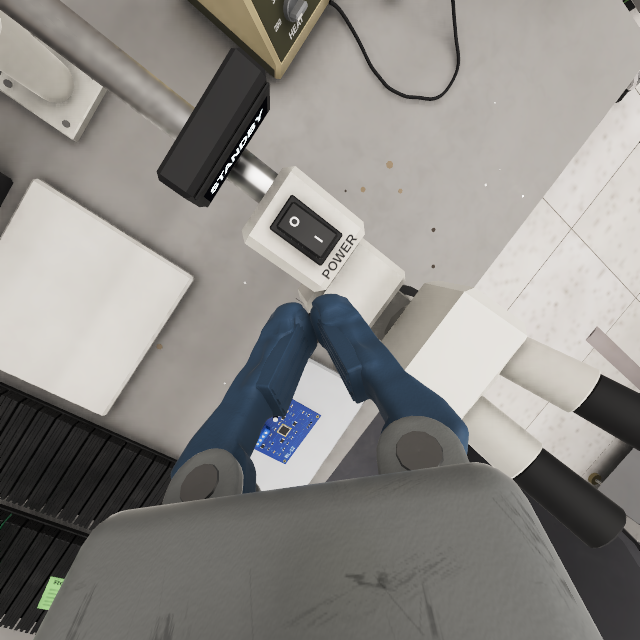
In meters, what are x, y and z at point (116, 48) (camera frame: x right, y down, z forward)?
(-0.116, -0.155, 0.167)

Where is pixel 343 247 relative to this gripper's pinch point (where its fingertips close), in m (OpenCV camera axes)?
(0.019, -0.049, 0.078)

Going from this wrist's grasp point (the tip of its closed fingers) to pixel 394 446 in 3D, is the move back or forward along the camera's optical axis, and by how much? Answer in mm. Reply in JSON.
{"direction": "back", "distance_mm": 60}

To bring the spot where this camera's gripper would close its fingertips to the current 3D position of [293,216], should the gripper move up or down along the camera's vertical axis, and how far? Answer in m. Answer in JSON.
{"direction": "up", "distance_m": 0.065}

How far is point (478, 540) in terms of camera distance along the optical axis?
1.42 inches

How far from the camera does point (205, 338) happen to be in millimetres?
459

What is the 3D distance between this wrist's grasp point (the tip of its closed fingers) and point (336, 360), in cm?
3.3

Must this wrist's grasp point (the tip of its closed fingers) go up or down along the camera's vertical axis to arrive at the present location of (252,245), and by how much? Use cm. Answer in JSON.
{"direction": "up", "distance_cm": 4.9}

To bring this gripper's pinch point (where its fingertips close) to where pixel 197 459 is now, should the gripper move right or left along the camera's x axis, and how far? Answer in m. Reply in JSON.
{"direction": "left", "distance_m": 0.028}

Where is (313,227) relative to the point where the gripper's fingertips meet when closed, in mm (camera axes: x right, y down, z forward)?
(-2, -58, 63)

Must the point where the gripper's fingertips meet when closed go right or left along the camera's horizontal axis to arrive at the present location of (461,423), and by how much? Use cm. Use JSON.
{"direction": "right", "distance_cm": 3.4}

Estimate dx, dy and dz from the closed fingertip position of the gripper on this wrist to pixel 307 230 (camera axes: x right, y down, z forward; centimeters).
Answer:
(-0.5, -5.6, 6.3)

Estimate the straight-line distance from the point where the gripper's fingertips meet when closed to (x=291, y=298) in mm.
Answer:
347

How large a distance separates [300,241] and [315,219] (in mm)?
17

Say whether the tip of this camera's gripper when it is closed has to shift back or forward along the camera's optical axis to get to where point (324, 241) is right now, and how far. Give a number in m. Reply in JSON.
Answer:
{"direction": "forward", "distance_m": 0.065}

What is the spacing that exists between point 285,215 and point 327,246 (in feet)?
0.11

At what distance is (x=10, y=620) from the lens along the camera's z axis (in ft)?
1.61

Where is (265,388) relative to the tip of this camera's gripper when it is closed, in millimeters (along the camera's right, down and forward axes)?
(-14, 21, -35)

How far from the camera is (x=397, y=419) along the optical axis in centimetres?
7.1

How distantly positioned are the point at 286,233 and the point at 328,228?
0.03 meters
